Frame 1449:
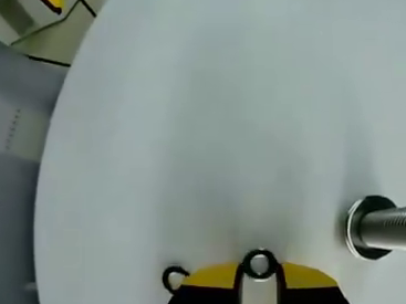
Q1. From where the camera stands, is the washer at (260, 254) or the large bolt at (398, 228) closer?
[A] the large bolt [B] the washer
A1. A

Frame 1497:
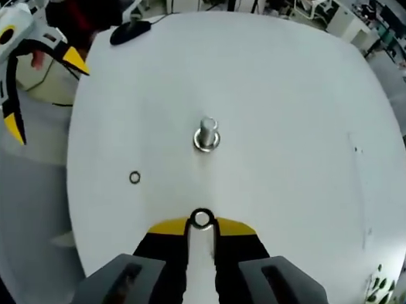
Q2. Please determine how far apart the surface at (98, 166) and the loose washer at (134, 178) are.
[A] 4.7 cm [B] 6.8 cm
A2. B

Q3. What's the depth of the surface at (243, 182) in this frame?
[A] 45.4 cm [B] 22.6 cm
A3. B

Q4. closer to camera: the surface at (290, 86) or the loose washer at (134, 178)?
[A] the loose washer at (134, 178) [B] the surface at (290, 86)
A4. A

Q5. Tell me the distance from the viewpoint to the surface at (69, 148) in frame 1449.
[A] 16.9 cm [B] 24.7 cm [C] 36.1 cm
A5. A

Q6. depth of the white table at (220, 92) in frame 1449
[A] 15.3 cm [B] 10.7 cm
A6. A

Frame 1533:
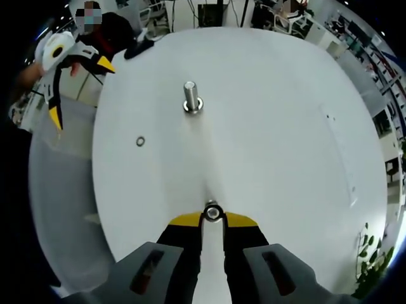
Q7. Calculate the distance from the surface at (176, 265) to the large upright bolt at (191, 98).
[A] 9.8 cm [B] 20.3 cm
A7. B

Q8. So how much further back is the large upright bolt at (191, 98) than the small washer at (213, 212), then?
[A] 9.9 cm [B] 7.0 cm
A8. B

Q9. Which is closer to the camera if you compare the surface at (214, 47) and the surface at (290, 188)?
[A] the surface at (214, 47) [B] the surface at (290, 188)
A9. B

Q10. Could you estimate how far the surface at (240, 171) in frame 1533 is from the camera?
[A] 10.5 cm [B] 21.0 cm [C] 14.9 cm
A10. B

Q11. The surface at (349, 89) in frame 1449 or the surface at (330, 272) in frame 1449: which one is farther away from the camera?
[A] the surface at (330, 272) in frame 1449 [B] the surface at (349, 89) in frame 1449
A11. B

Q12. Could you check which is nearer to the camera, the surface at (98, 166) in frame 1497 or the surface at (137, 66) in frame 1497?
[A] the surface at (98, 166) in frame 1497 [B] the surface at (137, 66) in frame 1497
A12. A

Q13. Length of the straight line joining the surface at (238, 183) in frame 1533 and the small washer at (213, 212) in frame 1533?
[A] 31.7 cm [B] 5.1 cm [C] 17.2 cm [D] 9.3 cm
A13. D

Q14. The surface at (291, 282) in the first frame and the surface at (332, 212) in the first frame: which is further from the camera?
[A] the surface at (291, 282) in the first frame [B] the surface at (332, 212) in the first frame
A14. B

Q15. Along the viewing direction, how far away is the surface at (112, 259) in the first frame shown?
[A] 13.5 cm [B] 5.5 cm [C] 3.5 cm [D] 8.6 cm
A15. A

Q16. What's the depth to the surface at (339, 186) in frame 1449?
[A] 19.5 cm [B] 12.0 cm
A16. B

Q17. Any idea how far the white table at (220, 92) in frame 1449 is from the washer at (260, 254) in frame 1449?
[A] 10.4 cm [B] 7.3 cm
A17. A

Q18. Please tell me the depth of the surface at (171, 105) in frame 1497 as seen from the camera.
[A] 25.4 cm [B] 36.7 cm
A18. A

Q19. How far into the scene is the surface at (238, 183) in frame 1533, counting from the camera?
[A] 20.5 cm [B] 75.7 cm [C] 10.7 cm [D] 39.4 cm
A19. A

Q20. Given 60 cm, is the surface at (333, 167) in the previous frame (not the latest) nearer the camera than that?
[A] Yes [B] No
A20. A

